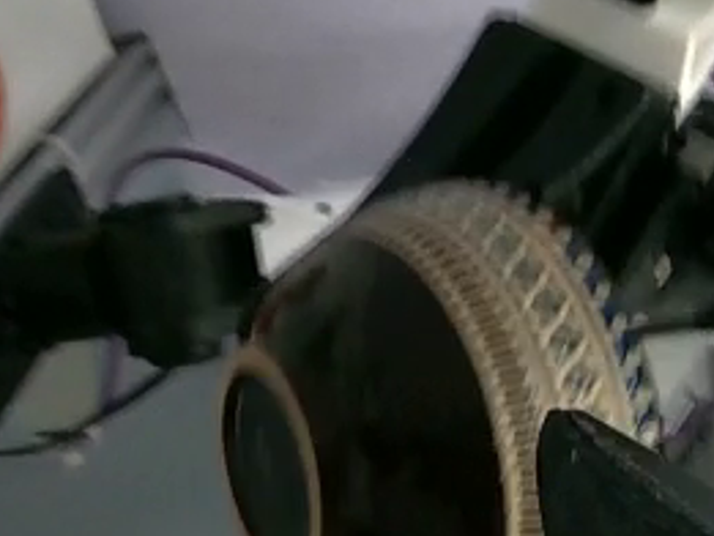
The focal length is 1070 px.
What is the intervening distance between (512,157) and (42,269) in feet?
1.15

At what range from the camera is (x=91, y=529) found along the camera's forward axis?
2.137ft

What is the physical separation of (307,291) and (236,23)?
0.61m

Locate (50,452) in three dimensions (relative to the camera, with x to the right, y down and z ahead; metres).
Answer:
(-0.181, 0.109, 0.618)

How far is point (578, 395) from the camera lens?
0.21 metres

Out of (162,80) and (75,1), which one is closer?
(75,1)

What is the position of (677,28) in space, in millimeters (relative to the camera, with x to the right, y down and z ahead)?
(87, -65, 300)

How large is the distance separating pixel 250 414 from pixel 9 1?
50.1 cm

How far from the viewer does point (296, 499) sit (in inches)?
8.57

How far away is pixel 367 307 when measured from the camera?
219 millimetres

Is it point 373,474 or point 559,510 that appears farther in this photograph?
point 373,474

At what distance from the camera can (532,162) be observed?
0.29 meters

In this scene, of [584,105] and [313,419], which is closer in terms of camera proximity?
[313,419]

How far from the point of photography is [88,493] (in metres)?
0.65

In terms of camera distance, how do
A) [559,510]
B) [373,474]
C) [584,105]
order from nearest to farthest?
[559,510] → [373,474] → [584,105]

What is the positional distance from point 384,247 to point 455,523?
0.197 ft

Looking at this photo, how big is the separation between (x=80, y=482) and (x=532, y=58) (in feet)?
1.47

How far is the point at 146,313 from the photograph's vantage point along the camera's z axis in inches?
21.09

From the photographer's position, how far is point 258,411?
0.23 meters

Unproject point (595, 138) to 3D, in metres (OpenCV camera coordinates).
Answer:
(0.062, -0.034, 0.287)

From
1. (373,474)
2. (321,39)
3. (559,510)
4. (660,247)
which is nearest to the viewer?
(559,510)

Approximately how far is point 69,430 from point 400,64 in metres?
0.36

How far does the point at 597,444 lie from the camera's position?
12.7cm
